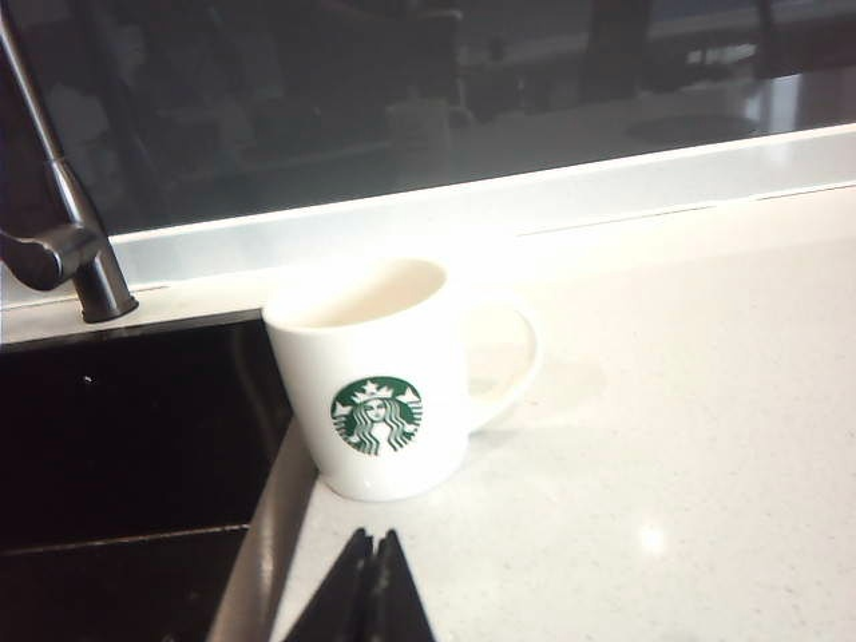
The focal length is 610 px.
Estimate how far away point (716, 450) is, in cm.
27.4
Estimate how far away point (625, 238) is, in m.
0.537
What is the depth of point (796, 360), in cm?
32.8
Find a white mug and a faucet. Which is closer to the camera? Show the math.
White mug: at (367, 337), depth ≈ 23.9 cm
Faucet: at (75, 250), depth ≈ 51.6 cm
Comparison: 23.9 < 51.6
Answer: white mug
